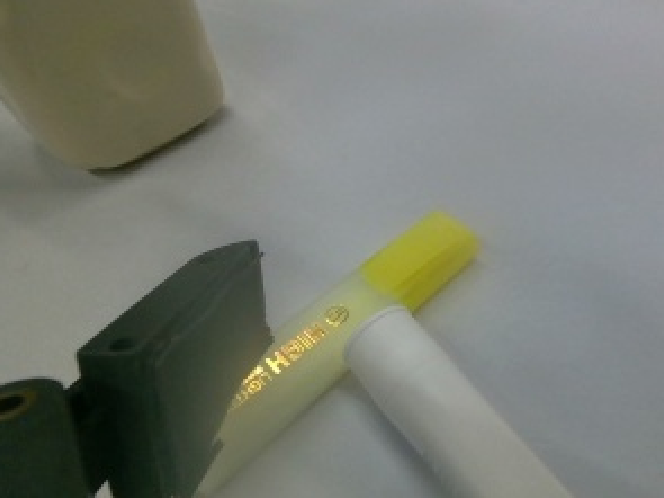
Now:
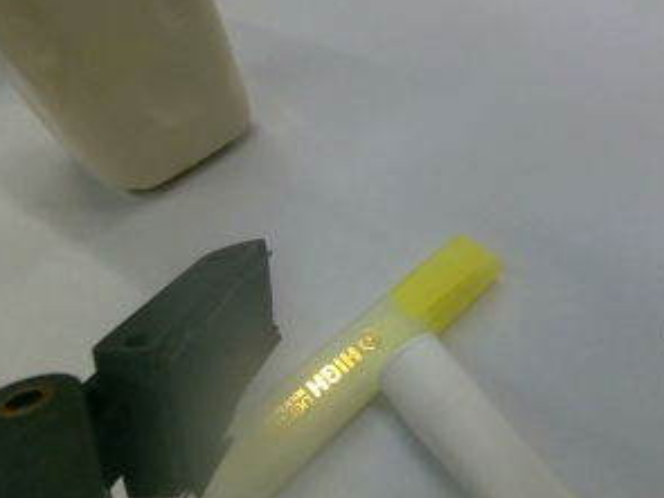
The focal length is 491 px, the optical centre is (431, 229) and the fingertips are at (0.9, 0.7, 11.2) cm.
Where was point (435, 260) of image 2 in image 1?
[409, 234]
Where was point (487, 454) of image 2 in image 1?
[461, 430]
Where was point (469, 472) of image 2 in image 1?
[441, 451]
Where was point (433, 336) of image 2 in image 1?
[403, 309]
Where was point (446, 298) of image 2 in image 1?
[420, 273]
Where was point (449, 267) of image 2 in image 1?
[424, 241]
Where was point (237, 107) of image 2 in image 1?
[209, 87]
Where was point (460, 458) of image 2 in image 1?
[431, 437]
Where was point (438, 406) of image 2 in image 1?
[408, 381]
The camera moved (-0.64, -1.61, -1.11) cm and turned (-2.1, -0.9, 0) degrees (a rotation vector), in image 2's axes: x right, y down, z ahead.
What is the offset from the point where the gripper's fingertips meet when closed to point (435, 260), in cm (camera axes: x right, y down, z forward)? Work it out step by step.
Same point in image 1: (409, 234)
Lens distortion: small
With the camera's turn undone = (409, 234) rotated by (2.1, 0.9, 0) degrees = (417, 216)
Disparity in y = 216 - 260 = -44 px
Pixels from centre = 216 - 229 = -13 px
Depth = (focal length · move down - pixels from centre · move ahead) / disparity = (491 · (-1.61) - (-13) · (-1.11)) / (-44) = (-790.51 - 14.43) / (-44) = -804.94 / (-44) = 18.3 cm
Right of the camera = (x - centre x) · depth / focal length = (435 - 431) · 18.3 / 491 = 0.1 cm
Down from the camera = (y - centre y) · depth / focal length = (260 - 229) · 18.3 / 491 = 1.2 cm
Offset = (right, down, depth) - fingertips = (0.1, 1.2, 18.3) - (0.9, 0.7, 11.2) = (-0.8, 0.5, 7.1) cm
Between the fingers? no
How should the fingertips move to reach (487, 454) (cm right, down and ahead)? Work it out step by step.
Same point in image 1: (461, 430)
Lens distortion: small
With the camera's turn undone = (461, 430) rotated by (2.1, 0.9, 0) degrees = (468, 409)
Disparity in y = 409 - 454 = -45 px
Pixels from centre = 409 - 229 = 180 px
Depth = (focal length · move down - pixels from centre · move ahead) / disparity = (491 · (-1.61) - 180 · (-1.11)) / (-45) = (-790.51 - (-199.8)) / (-45) = -590.71 / (-45) = 13.1 cm
Right of the camera = (x - centre x) · depth / focal length = (487 - 431) · 13.1 / 491 = 1.5 cm
Down from the camera = (y - centre y) · depth / focal length = (454 - 229) · 13.1 / 491 = 6.0 cm
Offset = (right, down, depth) - fingertips = (1.5, 6.0, 13.1) - (0.9, 0.7, 11.2) = (0.6, 5.3, 1.9) cm
Between the fingers? no
